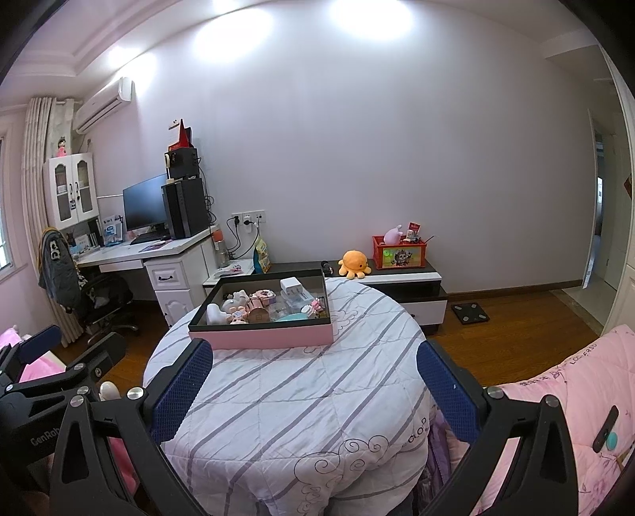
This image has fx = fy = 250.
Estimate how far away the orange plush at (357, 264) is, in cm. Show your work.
True size ≈ 15.6 cm
Edge pixels: (341, 265), (367, 264)
Apparent size = sqrt((367 - 341)^2 + (265 - 264)^2) = 26 px
Depth = focal length * true size / apparent size = 250 * 15.6 / 26 = 150.0 cm
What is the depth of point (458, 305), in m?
1.674
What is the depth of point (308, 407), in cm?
30.9
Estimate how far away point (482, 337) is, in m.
1.300
